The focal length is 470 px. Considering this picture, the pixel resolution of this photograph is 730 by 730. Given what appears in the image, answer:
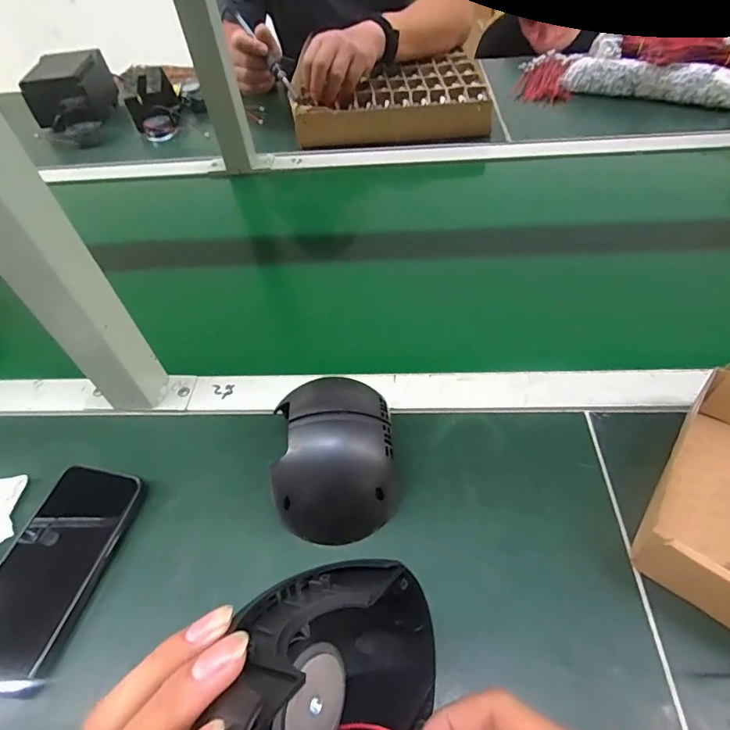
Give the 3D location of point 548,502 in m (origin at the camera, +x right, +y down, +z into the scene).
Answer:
(0.134, 0.101, 0.342)

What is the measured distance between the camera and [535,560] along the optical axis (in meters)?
0.314

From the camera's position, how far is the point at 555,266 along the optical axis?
85.1 centimetres

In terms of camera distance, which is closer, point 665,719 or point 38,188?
point 665,719

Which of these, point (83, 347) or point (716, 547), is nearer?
point (716, 547)

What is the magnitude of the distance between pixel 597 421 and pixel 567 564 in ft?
0.427

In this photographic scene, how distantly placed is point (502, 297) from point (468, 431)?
57.0 centimetres

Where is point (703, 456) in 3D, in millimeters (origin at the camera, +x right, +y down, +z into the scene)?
(266, 72, 368)

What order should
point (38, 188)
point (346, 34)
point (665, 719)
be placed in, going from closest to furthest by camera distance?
point (665, 719)
point (38, 188)
point (346, 34)

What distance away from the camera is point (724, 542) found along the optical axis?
1.052ft

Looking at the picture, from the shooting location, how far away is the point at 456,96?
0.732m

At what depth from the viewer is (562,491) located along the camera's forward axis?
349mm

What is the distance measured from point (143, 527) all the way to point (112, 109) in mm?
932

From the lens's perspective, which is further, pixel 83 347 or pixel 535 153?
pixel 535 153

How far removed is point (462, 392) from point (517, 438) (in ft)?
0.207

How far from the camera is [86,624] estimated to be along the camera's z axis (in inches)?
12.36

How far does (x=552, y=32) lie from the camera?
3.984ft

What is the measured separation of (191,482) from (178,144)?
697 mm

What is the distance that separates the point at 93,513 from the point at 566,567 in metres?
0.345

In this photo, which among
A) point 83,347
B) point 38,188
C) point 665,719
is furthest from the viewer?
point 83,347

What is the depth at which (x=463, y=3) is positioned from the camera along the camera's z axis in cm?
80.0

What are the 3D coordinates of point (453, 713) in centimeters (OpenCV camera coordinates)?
(3.9, 15.3, 20.5)

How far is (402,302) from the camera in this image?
0.918 meters
